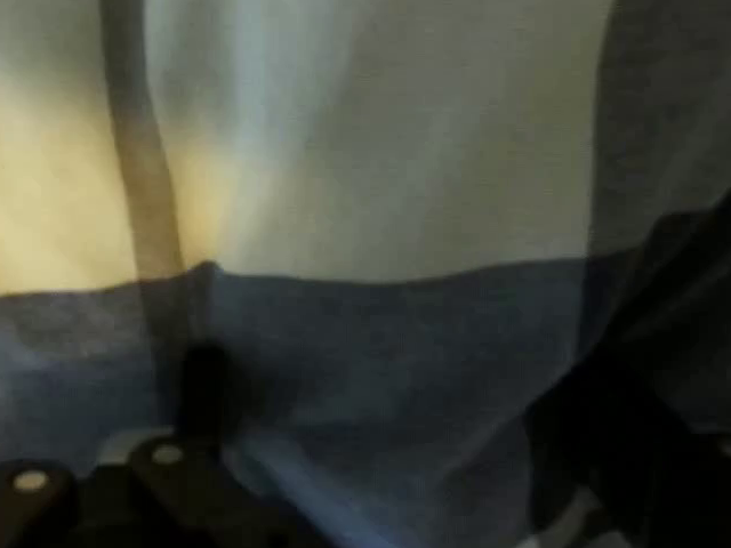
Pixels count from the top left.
- I want to know how far the surface at x=540, y=331 is from the camera. Round it.
- 15 centimetres
- I want to know how far the surface at x=570, y=530 is from the camera. Round it.
- 18 centimetres
- I want to know how far the surface at x=3, y=339 is from the camera. Round it.
- 13 centimetres
- I want to know how far the surface at x=500, y=95 is from the camera. Round it.
- 12 centimetres
- I want to know how far the surface at x=106, y=151 is from the camera. Round it.
- 13 centimetres
- I want to know how far the surface at x=75, y=29 is from the camera. Round it.
- 12 centimetres
